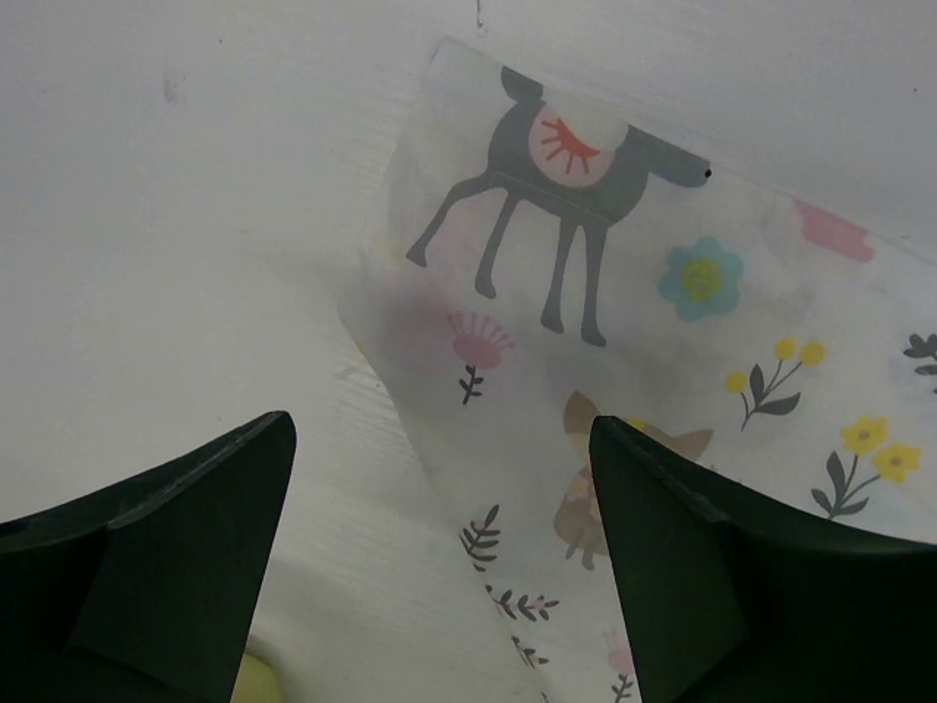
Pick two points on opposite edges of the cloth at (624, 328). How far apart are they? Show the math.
True size ≈ 15.6 cm
Endpoints: (411, 438), (839, 218)
Size in the image = √((839 − 411)² + (438 − 218)²) = 481 px
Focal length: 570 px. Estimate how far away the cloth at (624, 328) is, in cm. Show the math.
Distance = focal length × true size ÷ size in the image = 570 × 15.6 ÷ 481 = 18.5 cm
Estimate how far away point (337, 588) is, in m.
0.235
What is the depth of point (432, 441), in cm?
21.0
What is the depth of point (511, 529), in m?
0.215
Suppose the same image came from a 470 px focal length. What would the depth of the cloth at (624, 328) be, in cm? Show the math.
Distance = focal length × true size ÷ size in the image = 470 × 15.6 ÷ 481 = 15.2 cm
